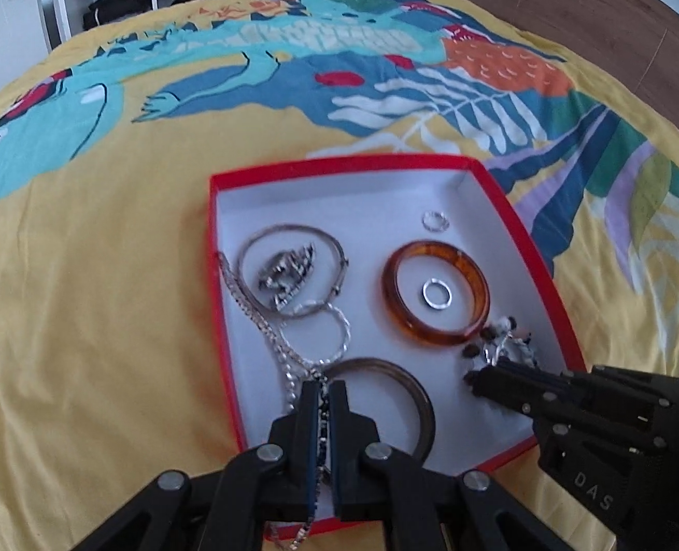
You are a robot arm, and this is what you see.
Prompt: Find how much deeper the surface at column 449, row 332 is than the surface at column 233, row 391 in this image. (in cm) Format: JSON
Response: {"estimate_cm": 4.8}

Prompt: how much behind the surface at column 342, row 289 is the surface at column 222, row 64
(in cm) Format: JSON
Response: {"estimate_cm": 14.8}

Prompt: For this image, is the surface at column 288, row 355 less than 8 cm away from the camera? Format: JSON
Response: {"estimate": false}

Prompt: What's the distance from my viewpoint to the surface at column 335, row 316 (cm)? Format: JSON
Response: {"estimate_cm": 18.6}

